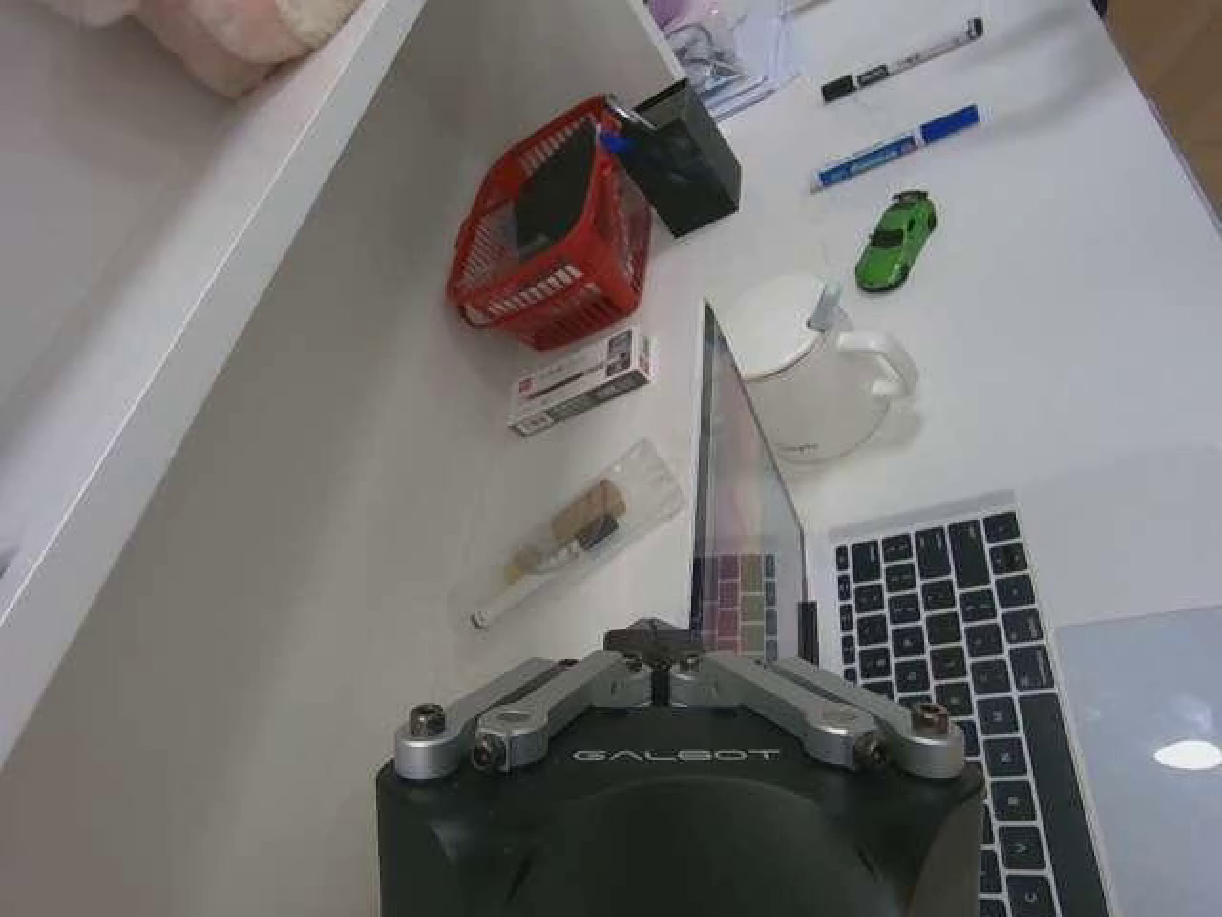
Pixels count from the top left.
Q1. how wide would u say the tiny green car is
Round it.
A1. 4 cm

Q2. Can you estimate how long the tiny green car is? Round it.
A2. 8 cm

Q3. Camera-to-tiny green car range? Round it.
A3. 55 cm

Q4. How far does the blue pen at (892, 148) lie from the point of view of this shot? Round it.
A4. 62 cm

